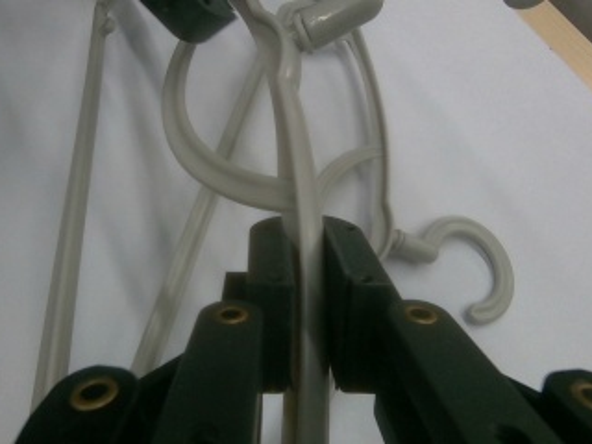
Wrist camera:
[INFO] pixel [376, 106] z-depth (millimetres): 283
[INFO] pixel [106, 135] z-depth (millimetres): 228
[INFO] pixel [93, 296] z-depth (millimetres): 190
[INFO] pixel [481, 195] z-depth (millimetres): 280
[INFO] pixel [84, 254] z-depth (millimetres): 197
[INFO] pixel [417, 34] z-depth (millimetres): 338
